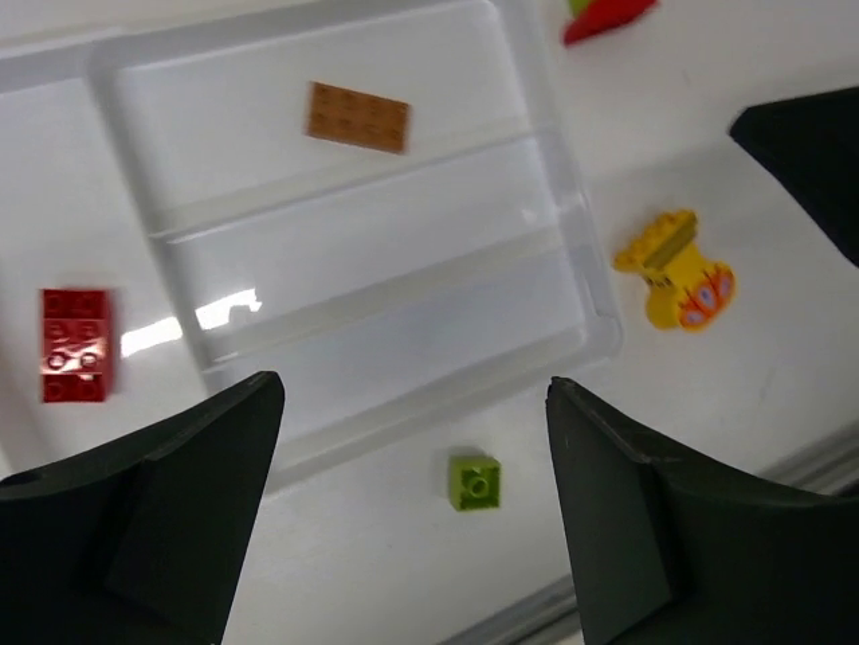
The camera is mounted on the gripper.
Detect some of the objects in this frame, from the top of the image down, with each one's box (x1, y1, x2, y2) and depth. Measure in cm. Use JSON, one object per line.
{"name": "white plastic tray", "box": [0, 0, 620, 490], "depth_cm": 31.4}
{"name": "brown toy brick", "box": [306, 82, 411, 153], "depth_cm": 33.1}
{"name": "yellow toy figure", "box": [613, 210, 737, 332], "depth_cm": 38.9}
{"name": "red toy piece", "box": [40, 289, 114, 403], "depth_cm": 29.0}
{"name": "green toy block", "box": [448, 457, 501, 512], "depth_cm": 36.6}

